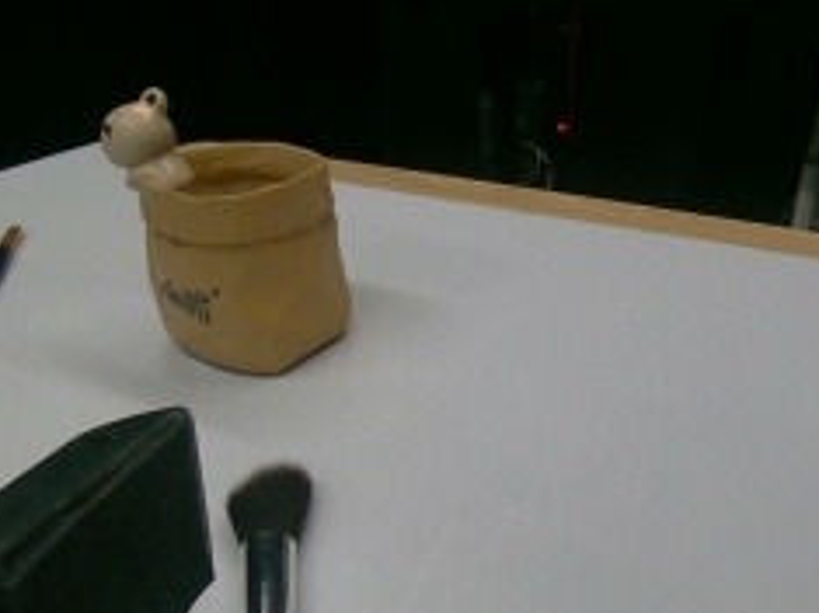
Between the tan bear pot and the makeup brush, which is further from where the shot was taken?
The tan bear pot.
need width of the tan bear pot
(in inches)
2.9 inches.
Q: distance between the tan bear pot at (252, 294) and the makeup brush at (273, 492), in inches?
3.9 inches.
